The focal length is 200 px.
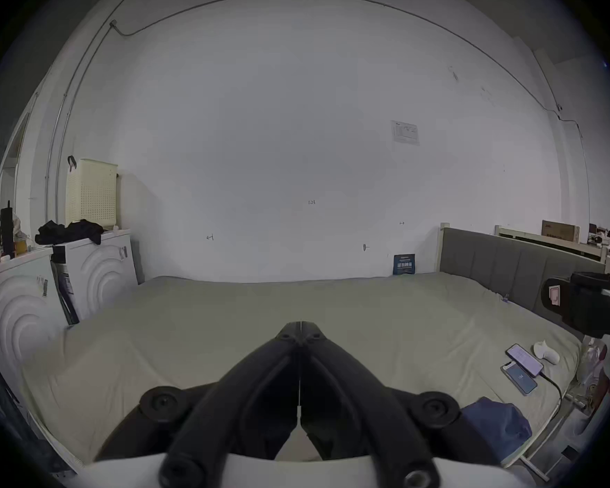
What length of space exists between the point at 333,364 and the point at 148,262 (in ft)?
5.20

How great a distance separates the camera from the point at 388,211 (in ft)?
3.94

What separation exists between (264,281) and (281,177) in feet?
2.15

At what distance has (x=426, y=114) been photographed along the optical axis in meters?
1.10

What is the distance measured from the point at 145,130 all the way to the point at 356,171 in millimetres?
1580

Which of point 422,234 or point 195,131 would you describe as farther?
point 422,234

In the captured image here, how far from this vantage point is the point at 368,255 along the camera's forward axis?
4.058 ft

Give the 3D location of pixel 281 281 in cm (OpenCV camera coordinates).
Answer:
(-14.7, 23.8, 121.8)

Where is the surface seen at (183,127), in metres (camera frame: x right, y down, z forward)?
(-0.827, -0.789, 1.021)

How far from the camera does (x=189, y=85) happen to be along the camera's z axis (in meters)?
0.96

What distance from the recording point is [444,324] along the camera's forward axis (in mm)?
586

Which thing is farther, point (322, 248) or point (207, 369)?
point (322, 248)

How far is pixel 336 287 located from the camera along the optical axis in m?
1.04

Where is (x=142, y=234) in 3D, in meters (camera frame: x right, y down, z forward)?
(-1.178, -0.068, 1.113)

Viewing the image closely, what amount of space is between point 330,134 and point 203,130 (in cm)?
82.8

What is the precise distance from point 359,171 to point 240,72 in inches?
43.01

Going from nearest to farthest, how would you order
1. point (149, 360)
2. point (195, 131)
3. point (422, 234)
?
1. point (149, 360)
2. point (195, 131)
3. point (422, 234)

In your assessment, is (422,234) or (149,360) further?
(422,234)

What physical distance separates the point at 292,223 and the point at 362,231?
1.447 ft

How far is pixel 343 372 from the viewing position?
2.57 inches

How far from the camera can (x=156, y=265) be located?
115.4 centimetres

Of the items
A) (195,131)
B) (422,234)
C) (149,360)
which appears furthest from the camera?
(422,234)

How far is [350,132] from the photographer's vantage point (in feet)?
3.62
